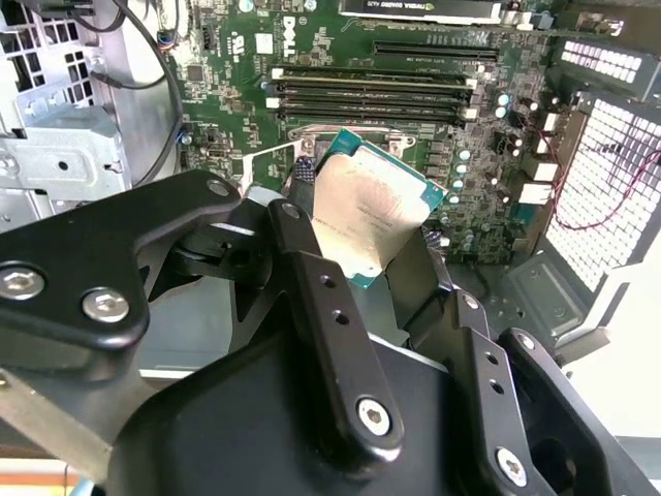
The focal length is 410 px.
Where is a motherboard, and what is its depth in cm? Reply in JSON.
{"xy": [276, 74], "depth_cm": 28.6}
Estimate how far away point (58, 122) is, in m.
0.256
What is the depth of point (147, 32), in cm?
28.0
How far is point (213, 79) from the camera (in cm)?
30.8
